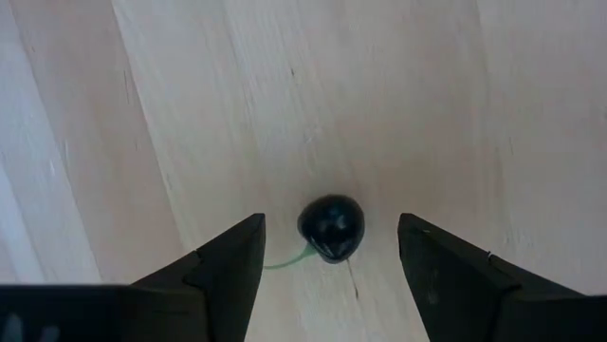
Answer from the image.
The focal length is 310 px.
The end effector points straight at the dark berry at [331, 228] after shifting 1 millimetre left and 0 millimetres down.
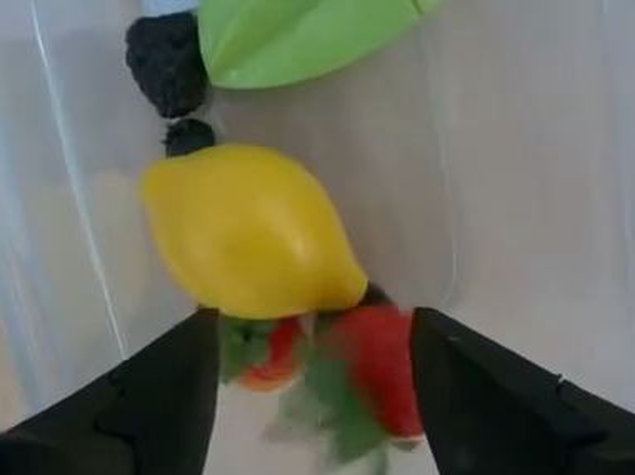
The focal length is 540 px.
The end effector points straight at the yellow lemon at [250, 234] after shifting 14 millimetres left and 16 millimetres up.
